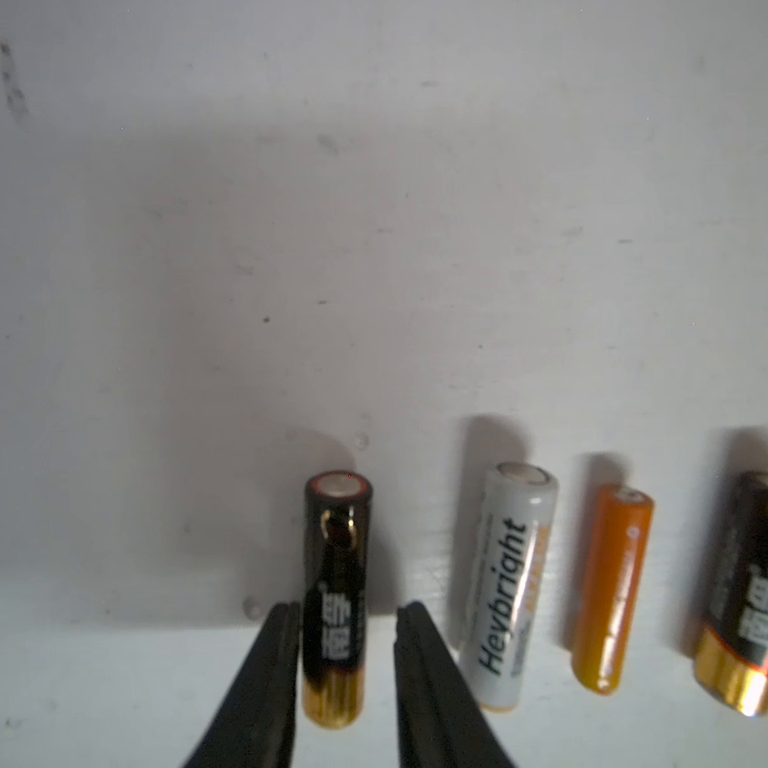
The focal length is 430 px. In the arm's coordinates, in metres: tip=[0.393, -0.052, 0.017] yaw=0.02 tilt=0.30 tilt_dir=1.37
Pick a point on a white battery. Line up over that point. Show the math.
White battery: at (512, 584)
Going straight down, the gripper lands at: (352, 620)
Offset right in the image ≈ 0.031 m
Offset up in the image ≈ 0.013 m
Image right, in the arm's axes = (cos(yaw), sin(yaw)) = (cos(0.02), sin(0.02)) = (1.000, 0.020)
Image up, in the arm's axes = (-sin(yaw), cos(yaw)) = (-0.020, 1.000)
Move = offset right · image right + offset up · image up = 0.031 · (1.000, 0.020) + 0.013 · (-0.020, 1.000) = (0.031, 0.014) m
Target = tip + move = (0.393, -0.052) + (0.031, 0.014) = (0.424, -0.038) m
Length of the move = √(0.031² + 0.014²) = 0.034 m
Lined up to begin with (within 0.02 m)? 0.034 ≥ 0.02, so no
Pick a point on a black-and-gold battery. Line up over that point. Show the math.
Black-and-gold battery: at (336, 597)
Going straight down, the gripper lands at: (352, 620)
Offset right in the image ≈ -0.004 m
Offset up in the image ≈ 0.012 m
Image right, in the arm's axes = (cos(yaw), sin(yaw)) = (cos(0.02), sin(0.02)) = (1.000, 0.020)
Image up, in the arm's axes = (-sin(yaw), cos(yaw)) = (-0.020, 1.000)
Move = offset right · image right + offset up · image up = -0.004 · (1.000, 0.020) + 0.012 · (-0.020, 1.000) = (-0.004, 0.012) m
Target = tip + move = (0.393, -0.052) + (-0.004, 0.012) = (0.389, -0.040) m
Length of the move = √((-0.004)² + 0.012²) = 0.013 m
Lined up to begin with (within 0.02 m)? 0.013 < 0.02, so yes
